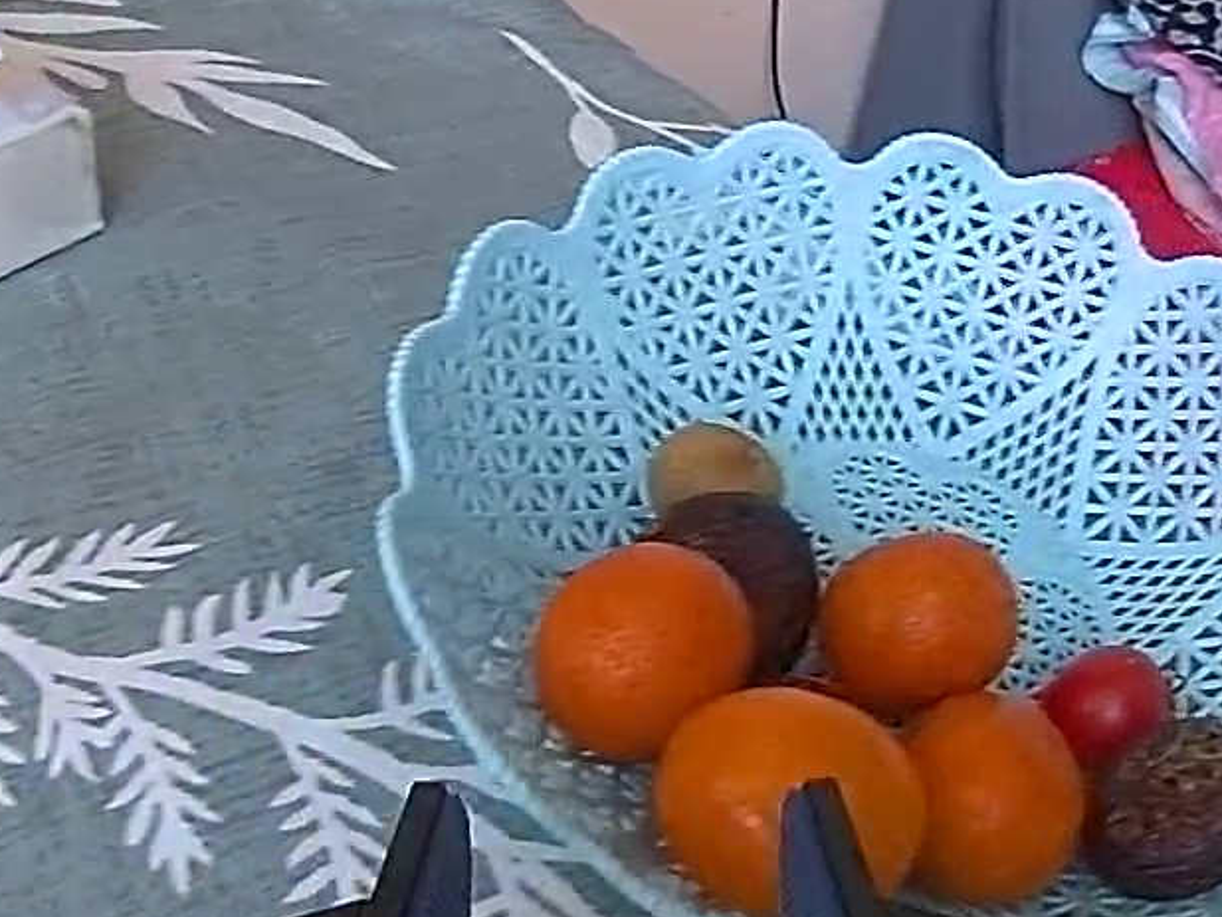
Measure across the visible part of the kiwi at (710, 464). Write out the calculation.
Actual size ~ 2.6 cm
Edges: (649, 474), (770, 456)
Size in the image = sqrt((770 - 649)**2 + (474 - 456)**2) = 122 px
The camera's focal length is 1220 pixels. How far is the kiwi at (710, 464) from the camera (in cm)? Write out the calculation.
Distance from the camera = focal length * actual size / size in the image = 1220 * 2.6 / 122 = 26.0 cm
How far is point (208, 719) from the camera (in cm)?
21.9
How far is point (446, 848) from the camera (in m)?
0.107
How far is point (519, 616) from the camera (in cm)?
22.7
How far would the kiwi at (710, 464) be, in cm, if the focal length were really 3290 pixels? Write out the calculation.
Distance from the camera = focal length * actual size / size in the image = 3290 * 2.6 / 122 = 70.1 cm
